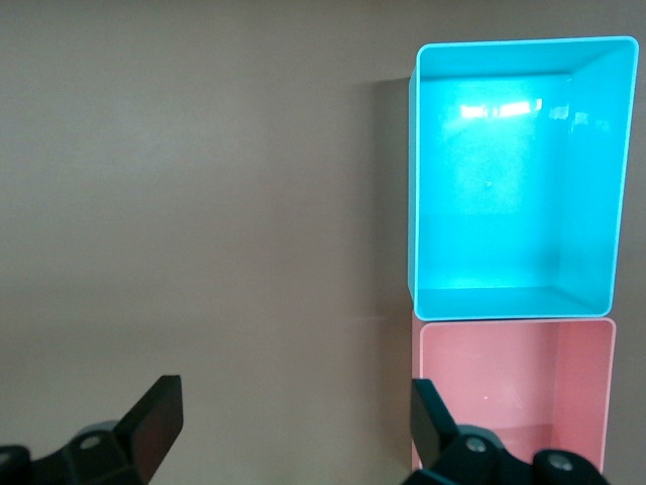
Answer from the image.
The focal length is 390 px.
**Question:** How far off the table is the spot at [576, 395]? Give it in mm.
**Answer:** about 43 millimetres

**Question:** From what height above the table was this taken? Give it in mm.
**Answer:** about 559 millimetres

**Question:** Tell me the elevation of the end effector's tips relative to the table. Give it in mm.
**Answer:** about 408 millimetres

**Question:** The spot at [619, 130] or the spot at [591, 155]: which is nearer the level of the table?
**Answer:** the spot at [591, 155]

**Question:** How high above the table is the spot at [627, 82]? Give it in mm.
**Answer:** about 92 millimetres

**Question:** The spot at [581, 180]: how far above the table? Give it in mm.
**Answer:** about 30 millimetres

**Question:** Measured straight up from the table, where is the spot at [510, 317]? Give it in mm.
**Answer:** about 95 millimetres

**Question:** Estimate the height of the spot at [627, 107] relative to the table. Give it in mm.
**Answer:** about 94 millimetres

